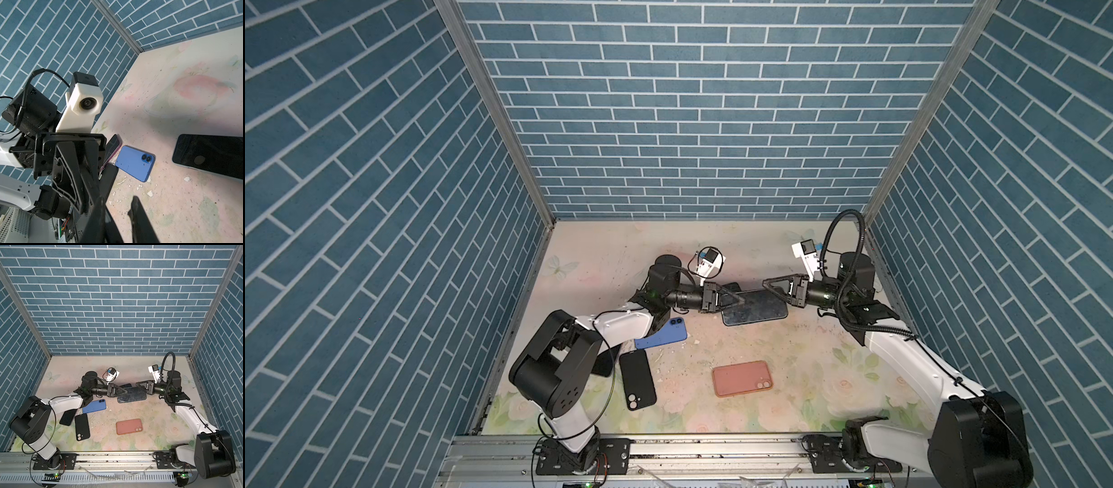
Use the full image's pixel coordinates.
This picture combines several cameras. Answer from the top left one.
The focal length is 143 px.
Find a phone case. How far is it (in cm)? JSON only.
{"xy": [218, 156], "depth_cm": 26.7}
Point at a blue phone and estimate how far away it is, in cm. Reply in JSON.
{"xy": [135, 163], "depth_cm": 42.0}
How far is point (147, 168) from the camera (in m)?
0.379
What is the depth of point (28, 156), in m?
0.255
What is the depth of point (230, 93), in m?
0.320
